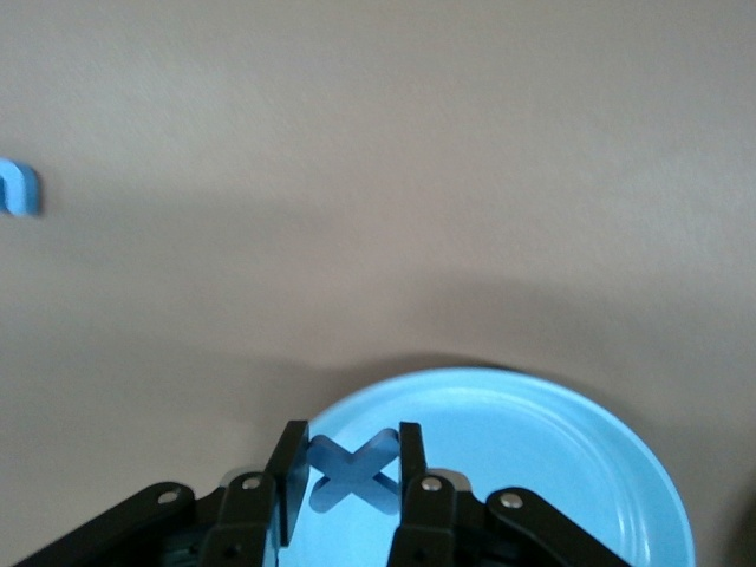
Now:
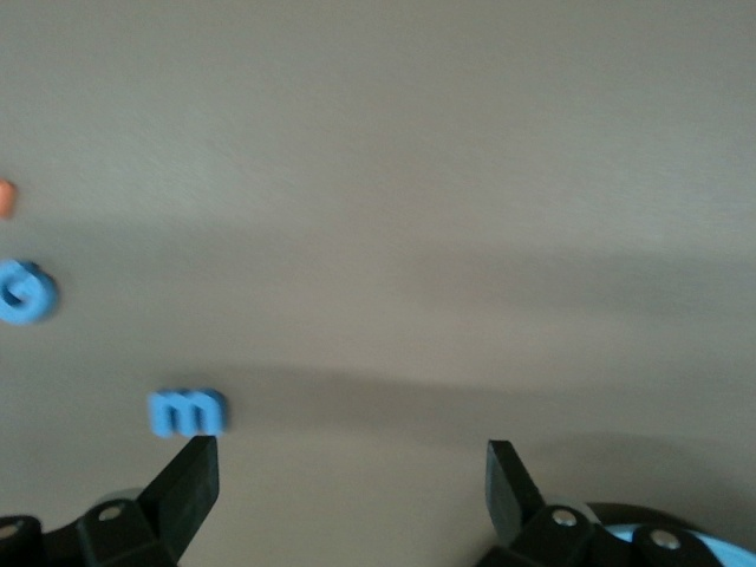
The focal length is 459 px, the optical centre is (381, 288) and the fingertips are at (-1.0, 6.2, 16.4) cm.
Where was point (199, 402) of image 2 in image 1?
[4, 172]
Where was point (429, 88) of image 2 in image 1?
out of view
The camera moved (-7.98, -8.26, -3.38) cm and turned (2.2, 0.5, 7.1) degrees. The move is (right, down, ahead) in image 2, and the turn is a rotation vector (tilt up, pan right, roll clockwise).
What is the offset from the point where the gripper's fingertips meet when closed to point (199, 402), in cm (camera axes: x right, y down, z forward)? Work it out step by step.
In image 1: (4, 172)
Lens distortion: small
Without the rotation = (4, 172) rotated by (-2.2, -0.5, -7.1) degrees = (-10, 237)
Parallax in x = -10 - 199 = -209 px
Pixels from centre = -10 - 381 = -391 px
Depth = (focal length · move right - pixels from centre · move ahead) / parallax = (459 · (-7.98) - (-391) · (-3.38)) / (-209) = (-3662.82 - 1321.58) / (-209) = -4984.4 / (-209) = 23.8 cm
Right of the camera = (x - centre x) · depth / focal length = (199 - 381) · 23.8 / 459 = -9.4 cm
Down from the camera = (y - centre y) · depth / focal length = (402 - 288) · 23.8 / 459 = 5.9 cm
From the fingertips = (right, down, depth) - fingertips = (-9.4, 5.9, 23.8) - (-1.0, 6.2, 16.4) = (-8.4, -0.3, 7.4) cm
Would closing now pinch that exact spot? no
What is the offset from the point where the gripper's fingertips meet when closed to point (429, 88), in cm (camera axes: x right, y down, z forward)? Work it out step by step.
In image 1: out of view, so can't triangulate
Depth by eye ≈ 22.3 cm
Right of the camera = (x - centre x) · depth / focal length = (429 - 381) · 22.3 / 459 = 2.3 cm
Down from the camera = (y - centre y) · depth / focal length = (88 - 288) · 22.3 / 459 = -9.7 cm
From the fingertips = (right, down, depth) - fingertips = (2.3, -9.7, 22.3) - (-1.0, 6.2, 16.4) = (3.3, -15.9, 5.9) cm
Would closing now pinch that exact spot? no
